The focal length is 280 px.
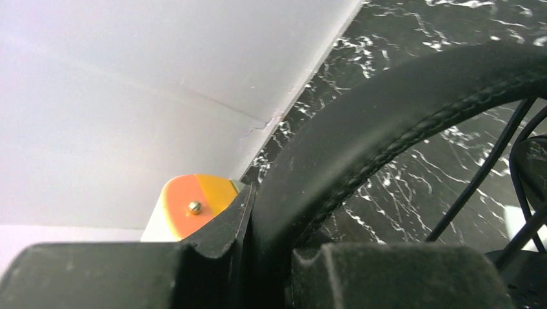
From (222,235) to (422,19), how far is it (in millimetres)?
509

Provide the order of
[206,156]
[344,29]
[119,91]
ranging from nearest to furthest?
[119,91]
[344,29]
[206,156]

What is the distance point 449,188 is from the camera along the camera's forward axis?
366 millimetres

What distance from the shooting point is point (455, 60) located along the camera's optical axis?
0.238ft

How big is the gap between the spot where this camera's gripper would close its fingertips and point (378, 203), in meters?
0.34

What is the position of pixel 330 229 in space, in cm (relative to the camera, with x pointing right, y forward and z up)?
(11.0, 49.4, -12.8)

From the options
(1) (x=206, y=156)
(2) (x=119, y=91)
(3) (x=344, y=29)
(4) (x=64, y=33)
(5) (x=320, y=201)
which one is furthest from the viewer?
(1) (x=206, y=156)

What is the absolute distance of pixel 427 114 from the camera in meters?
0.06

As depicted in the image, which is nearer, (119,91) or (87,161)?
(119,91)

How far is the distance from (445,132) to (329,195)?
15.59 inches

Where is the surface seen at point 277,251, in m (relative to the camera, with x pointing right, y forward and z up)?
(0.002, 0.072, -0.024)

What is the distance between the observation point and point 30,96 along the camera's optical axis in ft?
1.50

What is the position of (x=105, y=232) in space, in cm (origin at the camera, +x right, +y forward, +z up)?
(-39.7, 67.3, -18.3)

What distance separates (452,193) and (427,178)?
0.04 m

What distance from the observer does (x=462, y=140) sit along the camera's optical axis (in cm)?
36.7

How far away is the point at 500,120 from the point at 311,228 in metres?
0.39

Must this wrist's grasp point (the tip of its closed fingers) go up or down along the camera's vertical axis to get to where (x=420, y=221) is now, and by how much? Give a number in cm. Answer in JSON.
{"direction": "down", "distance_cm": 7.1}

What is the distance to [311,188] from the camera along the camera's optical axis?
0.07m

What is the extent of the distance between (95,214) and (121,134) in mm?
230

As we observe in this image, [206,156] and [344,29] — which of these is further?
[206,156]

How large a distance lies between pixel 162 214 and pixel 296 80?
0.40 m

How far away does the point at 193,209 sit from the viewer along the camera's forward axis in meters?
0.44

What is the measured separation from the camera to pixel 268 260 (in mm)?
74

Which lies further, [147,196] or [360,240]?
[147,196]

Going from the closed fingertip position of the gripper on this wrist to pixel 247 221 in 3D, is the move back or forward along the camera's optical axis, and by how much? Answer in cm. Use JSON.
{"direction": "back", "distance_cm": 5.5}

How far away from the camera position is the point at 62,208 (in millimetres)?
604

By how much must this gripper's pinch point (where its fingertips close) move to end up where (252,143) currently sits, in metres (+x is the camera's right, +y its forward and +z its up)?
(-0.037, 0.548, 0.053)
